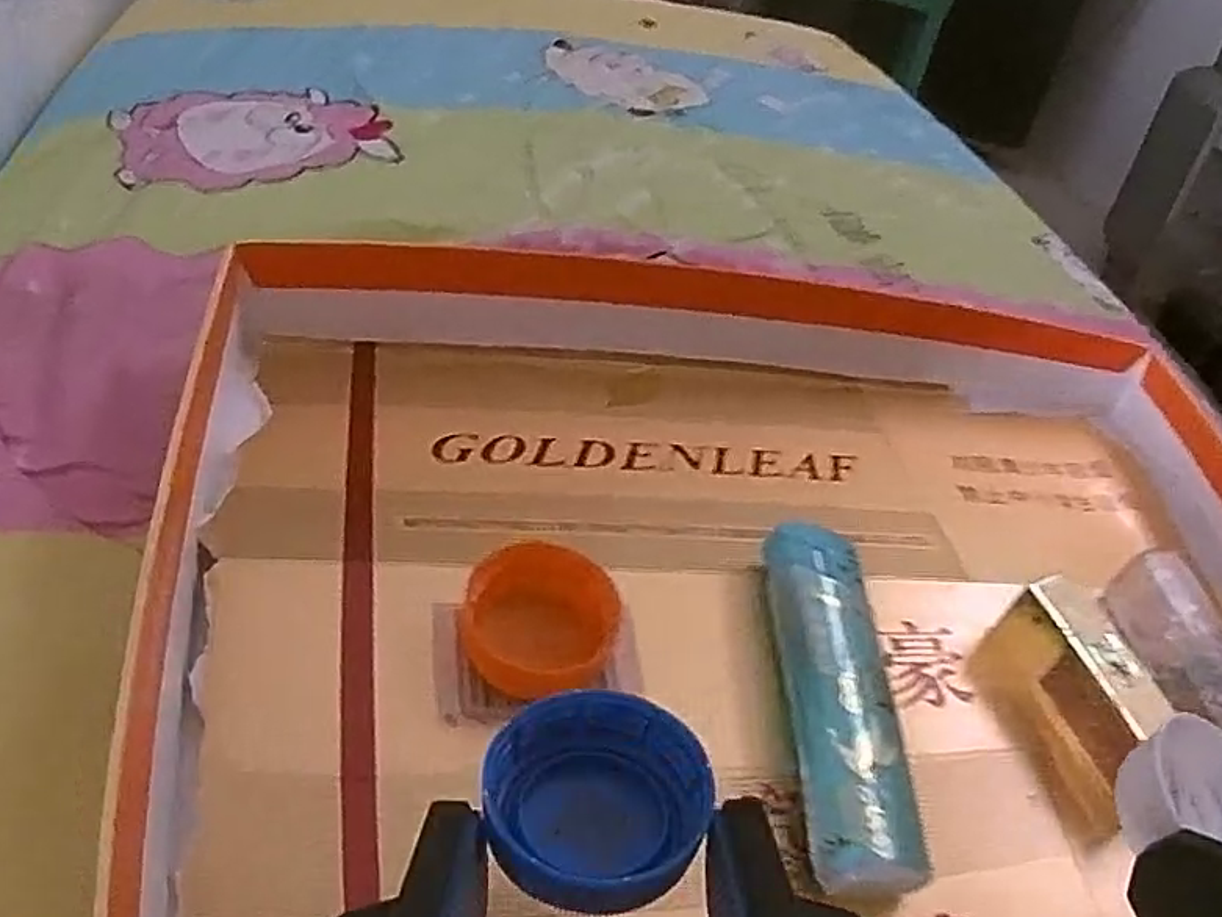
Side to side, the width of the blue cap at (598, 798) is about 3.1 centimetres.
From the viewpoint of this photo, the orange cap at (543, 615) is 18.9 centimetres away.
The tray appears at a camera distance of 25.5 centimetres.
Measured point to point, the blue cap at (598, 798) and the teal box at (844, 709) are 7.3 centimetres apart.
Of the teal box and the blue cap at (598, 798), the lower depth value goes to the blue cap.
